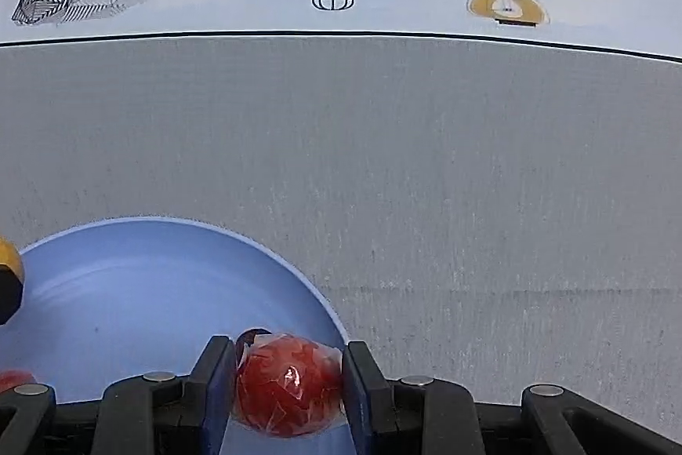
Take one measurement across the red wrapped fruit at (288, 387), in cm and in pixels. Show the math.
Actual span ≈ 2.6 cm
Opposite edges: (287, 438), (290, 334)
Span in pixels = √((290 - 287)² + (438 - 334)²) = 104 px
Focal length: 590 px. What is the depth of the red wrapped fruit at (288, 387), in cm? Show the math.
Distance = focal length · actual span / span in pixels = 590 · 2.6 / 104 = 14.8 cm
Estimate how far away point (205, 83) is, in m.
0.377
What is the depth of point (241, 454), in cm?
22.2
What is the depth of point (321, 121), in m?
0.348
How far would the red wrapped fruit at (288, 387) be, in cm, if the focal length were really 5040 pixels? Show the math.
Distance = focal length · actual span / span in pixels = 5040 · 2.6 / 104 = 126.0 cm
